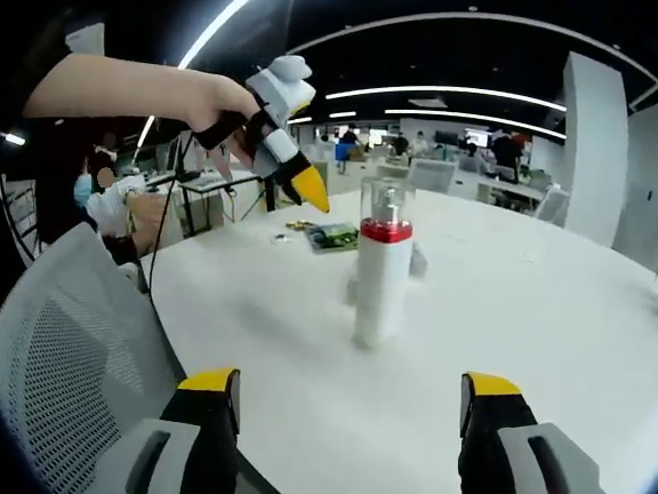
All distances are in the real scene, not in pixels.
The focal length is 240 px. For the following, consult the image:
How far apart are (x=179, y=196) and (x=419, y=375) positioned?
6.428 feet

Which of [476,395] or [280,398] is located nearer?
[476,395]

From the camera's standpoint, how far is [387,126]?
5189 millimetres

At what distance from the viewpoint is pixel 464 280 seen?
13.79 inches

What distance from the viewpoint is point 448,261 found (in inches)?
16.41

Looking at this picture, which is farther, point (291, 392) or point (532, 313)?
point (532, 313)

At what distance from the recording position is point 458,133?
14.832 feet

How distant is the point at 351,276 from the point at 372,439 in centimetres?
25.7

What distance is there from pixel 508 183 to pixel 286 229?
2.94 m

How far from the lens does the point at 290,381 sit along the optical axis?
0.650ft

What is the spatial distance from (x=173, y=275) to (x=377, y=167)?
8.509ft

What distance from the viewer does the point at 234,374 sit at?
0.09m

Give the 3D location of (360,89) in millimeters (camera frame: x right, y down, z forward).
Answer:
(650, -3532, 4535)

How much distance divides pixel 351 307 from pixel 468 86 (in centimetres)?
513.0

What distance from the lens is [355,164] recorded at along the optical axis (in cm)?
281.6

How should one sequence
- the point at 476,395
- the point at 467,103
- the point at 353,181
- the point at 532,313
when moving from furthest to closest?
the point at 467,103 > the point at 353,181 > the point at 532,313 > the point at 476,395

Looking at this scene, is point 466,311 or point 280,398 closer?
point 280,398

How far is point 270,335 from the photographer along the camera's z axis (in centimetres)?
25.7

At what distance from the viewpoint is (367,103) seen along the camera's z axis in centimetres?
502.2

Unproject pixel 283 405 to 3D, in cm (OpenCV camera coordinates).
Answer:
(-4.1, 13.5, 17.3)

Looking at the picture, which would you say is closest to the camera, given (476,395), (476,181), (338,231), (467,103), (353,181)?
(476,395)

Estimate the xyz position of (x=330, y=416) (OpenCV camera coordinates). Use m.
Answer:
(0.000, 0.139, 0.162)

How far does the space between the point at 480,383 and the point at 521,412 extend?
0.03 meters
